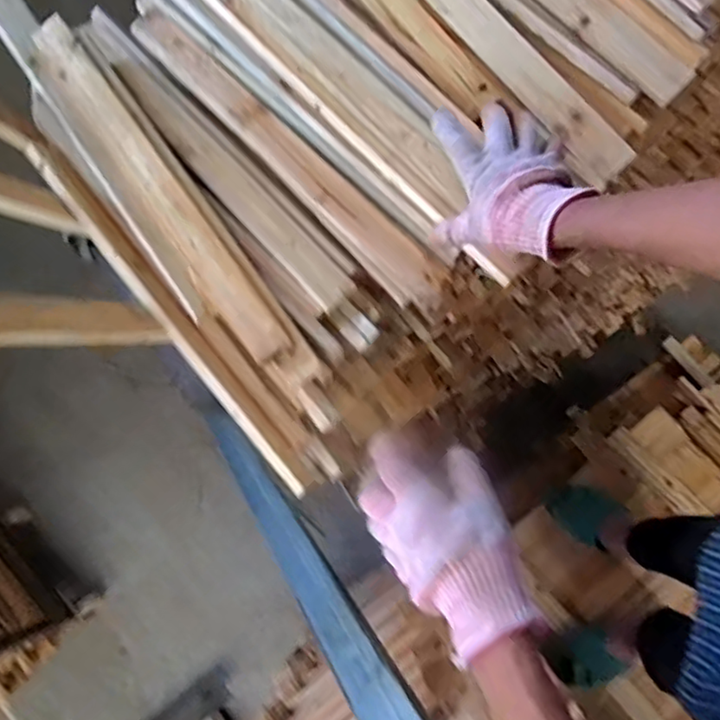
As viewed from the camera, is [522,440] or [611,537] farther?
[522,440]

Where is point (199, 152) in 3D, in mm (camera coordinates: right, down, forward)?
(-188, -242, 727)

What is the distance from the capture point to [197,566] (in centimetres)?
224.8

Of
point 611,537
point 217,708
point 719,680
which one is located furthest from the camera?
point 217,708

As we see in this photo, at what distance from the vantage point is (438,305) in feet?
2.527

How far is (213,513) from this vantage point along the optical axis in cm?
229.2

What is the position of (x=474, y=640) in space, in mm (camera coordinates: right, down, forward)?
(75, 184, 406)

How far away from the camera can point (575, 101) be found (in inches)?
25.89

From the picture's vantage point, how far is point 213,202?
0.715 metres

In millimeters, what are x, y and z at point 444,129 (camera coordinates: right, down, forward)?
(78, -214, 576)

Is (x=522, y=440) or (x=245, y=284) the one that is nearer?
(x=245, y=284)

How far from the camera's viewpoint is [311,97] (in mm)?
697

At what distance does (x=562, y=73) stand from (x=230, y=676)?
2180 mm

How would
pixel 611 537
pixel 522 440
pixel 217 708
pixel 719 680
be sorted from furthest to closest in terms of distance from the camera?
1. pixel 217 708
2. pixel 522 440
3. pixel 611 537
4. pixel 719 680

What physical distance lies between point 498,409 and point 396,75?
1379 mm

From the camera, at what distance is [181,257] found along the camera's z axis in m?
0.686

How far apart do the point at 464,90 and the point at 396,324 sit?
10.90 inches

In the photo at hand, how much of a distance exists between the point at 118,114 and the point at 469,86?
396mm

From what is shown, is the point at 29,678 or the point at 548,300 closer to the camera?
the point at 548,300

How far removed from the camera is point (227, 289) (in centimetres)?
66.7

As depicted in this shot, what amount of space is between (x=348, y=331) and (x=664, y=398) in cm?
145.4

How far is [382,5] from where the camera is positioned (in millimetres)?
696

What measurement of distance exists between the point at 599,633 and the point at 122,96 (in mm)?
1149
